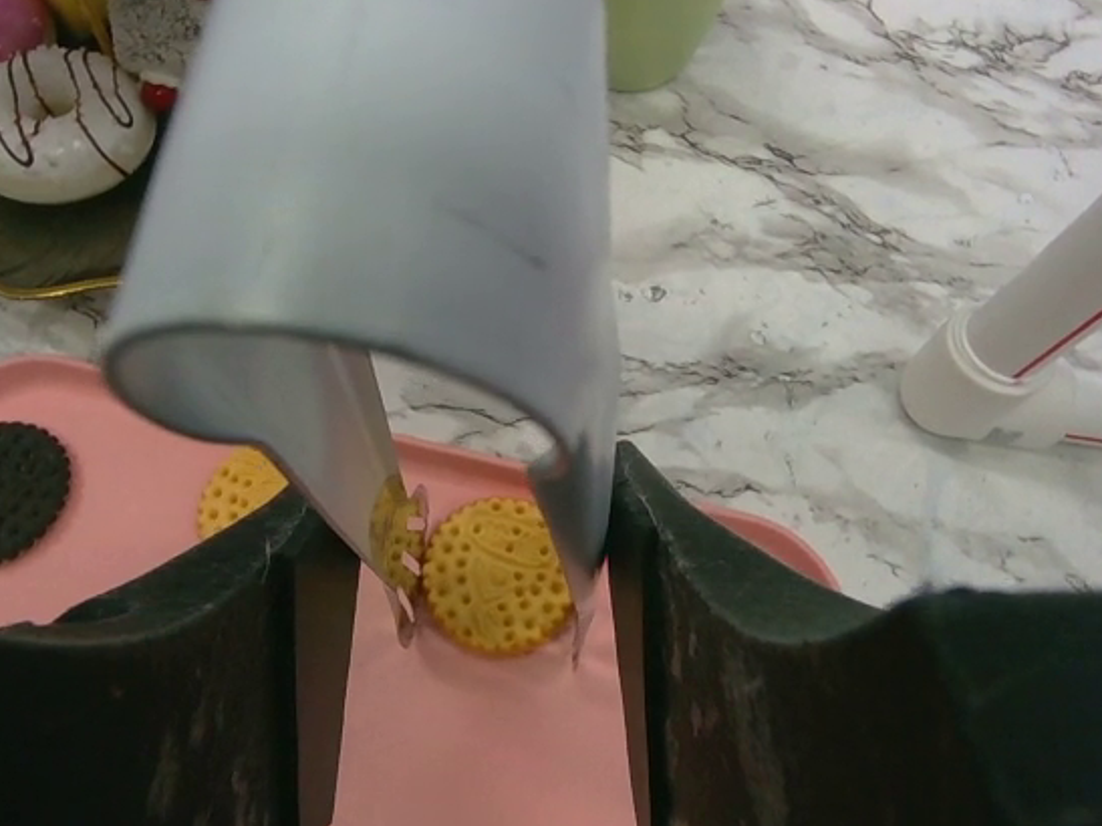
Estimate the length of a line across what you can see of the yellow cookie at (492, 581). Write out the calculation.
True size ~ 4.8 cm
Endpoints: (467, 504), (517, 653)
Size in the image = sqrt((517 - 467)**2 + (653 - 504)**2) = 157 px
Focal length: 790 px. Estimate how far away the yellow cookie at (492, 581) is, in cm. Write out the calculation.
Distance from the camera = focal length * true size / size in the image = 790 * 4.8 / 157 = 24.2 cm
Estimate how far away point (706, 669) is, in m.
0.07
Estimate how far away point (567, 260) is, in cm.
9.4
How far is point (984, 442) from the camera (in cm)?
27.3
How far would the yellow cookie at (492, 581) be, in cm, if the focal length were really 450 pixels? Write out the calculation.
Distance from the camera = focal length * true size / size in the image = 450 * 4.8 / 157 = 13.8 cm
